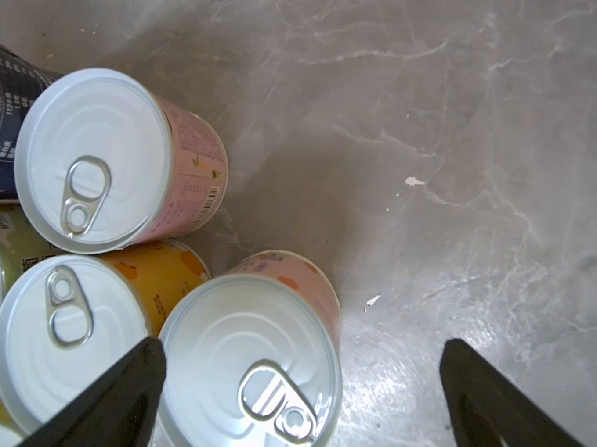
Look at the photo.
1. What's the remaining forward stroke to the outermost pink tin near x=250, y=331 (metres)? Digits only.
0.017
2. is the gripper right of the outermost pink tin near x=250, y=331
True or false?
true
